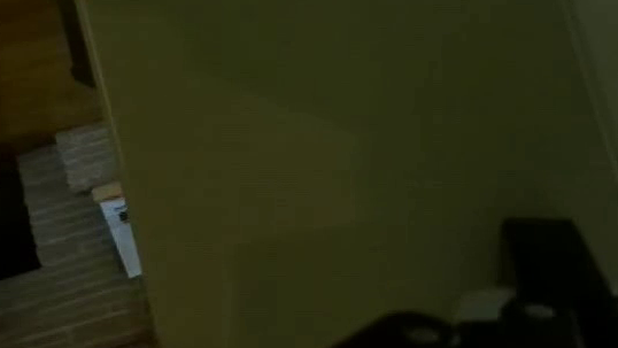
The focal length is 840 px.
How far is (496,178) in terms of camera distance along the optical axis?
0.558 ft

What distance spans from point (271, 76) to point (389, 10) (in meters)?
0.028

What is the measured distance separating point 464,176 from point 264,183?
41mm

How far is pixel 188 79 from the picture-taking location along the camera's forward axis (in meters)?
0.179

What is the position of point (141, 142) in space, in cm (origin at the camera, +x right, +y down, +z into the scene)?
(-3.4, -0.6, 17.9)

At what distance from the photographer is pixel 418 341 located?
0.379 ft

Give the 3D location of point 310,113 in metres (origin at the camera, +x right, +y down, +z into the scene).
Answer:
(0.001, -0.013, 0.175)

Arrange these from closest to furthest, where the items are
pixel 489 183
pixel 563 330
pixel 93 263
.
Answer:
1. pixel 563 330
2. pixel 489 183
3. pixel 93 263

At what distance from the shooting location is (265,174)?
0.175 meters

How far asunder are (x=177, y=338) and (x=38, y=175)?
185.86 inches

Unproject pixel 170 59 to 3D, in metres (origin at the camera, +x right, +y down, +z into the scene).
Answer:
(-0.029, -0.024, 0.180)

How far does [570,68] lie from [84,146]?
4.659 meters

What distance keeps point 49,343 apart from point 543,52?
186.59 inches

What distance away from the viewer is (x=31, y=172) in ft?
15.358

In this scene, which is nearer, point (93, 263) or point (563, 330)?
point (563, 330)

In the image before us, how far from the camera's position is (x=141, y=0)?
18.2cm

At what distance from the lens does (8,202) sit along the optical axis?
4668 millimetres

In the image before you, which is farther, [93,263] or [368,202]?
[93,263]

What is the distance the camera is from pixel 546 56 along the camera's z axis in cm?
17.1

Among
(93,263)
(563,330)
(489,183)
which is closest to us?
(563,330)

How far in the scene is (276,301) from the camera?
0.173 metres

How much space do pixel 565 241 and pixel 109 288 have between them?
15.286 feet

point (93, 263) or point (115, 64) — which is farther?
point (93, 263)
